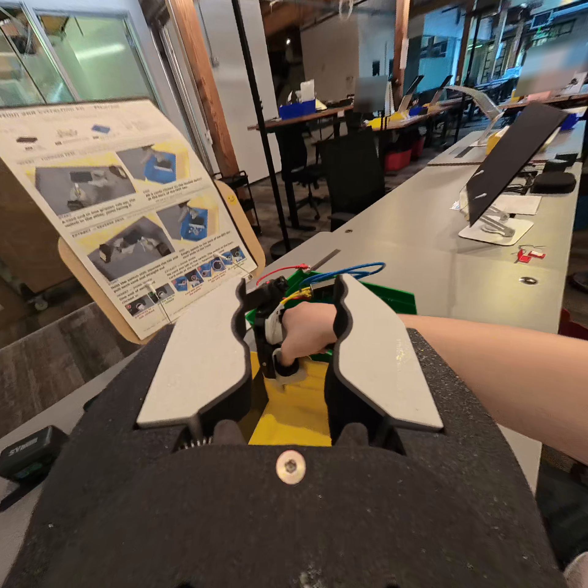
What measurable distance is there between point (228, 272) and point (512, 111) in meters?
4.366

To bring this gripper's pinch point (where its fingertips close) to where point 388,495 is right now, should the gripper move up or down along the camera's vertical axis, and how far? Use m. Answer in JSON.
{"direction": "down", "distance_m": 0.046}

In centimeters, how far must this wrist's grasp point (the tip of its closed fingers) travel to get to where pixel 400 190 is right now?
154.8

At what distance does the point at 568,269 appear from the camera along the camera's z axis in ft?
5.466

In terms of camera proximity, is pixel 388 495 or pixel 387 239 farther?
pixel 387 239

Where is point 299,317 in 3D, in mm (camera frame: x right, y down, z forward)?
(8, 30, 315)

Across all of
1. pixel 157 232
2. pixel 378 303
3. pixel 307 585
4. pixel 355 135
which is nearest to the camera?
pixel 307 585

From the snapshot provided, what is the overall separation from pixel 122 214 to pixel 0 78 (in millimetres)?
4309

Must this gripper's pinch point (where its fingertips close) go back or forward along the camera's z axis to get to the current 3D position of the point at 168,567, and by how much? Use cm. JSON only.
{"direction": "back", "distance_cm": 10.6}

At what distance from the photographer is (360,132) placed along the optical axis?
61.50 inches

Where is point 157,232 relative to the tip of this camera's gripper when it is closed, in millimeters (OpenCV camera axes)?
(-257, -108, 323)

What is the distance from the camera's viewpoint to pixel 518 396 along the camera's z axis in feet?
0.677

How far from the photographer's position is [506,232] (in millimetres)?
834

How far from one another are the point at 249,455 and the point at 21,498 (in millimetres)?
628

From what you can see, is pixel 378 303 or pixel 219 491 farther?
pixel 378 303

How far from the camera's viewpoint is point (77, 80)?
3.092 meters

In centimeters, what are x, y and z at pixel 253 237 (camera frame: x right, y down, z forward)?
(-10.0, -13.8, 60.1)

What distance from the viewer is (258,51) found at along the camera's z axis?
476.1 cm

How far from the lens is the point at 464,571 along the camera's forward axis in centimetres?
3.8

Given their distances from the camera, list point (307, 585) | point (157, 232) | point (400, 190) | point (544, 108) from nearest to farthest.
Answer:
1. point (307, 585)
2. point (157, 232)
3. point (544, 108)
4. point (400, 190)

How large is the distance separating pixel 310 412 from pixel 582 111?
318.4 cm

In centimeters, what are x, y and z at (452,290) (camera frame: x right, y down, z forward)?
(40.7, -0.8, 63.3)

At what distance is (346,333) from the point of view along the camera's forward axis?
3.51 inches

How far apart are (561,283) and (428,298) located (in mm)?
303

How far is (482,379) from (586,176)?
280.0cm

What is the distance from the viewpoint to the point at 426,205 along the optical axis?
118.0cm

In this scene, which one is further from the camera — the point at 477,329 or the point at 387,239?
the point at 387,239
